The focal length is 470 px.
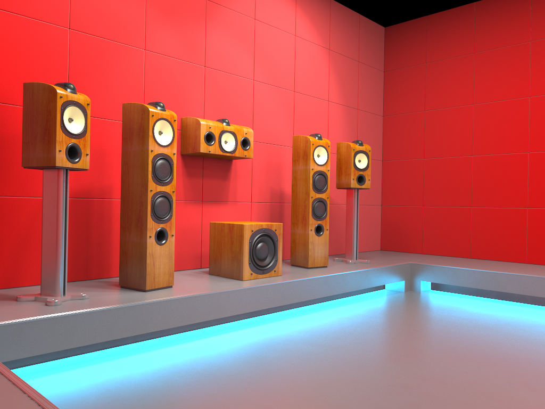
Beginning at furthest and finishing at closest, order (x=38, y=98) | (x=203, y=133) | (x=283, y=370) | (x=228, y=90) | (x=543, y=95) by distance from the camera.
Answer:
(x=543, y=95), (x=228, y=90), (x=203, y=133), (x=38, y=98), (x=283, y=370)

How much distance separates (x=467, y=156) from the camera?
4.63 m

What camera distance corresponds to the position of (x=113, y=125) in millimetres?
2993

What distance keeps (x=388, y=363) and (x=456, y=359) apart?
14.2 inches

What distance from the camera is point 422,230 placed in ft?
16.2

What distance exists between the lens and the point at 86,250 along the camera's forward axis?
9.45 ft

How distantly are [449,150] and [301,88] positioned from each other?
167 centimetres

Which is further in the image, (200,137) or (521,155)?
(521,155)

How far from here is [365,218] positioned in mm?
5072

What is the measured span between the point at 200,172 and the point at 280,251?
85 centimetres

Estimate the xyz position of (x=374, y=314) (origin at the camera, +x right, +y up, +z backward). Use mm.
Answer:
(696, -751, -3224)

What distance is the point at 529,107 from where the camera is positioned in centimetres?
425

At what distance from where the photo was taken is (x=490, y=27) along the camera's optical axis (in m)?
4.50

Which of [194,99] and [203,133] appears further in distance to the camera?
[194,99]

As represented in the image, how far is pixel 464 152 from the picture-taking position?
4.65 metres

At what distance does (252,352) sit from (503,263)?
2864mm

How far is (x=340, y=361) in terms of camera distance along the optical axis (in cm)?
223

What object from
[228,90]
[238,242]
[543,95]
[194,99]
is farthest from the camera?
[543,95]

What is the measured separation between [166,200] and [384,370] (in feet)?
4.72

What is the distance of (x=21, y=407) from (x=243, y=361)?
4.02 ft

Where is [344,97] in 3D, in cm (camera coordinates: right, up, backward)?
(72, 108, -476)

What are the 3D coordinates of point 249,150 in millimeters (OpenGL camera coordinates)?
(-169, 404, -3528)

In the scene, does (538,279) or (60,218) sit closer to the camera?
(60,218)
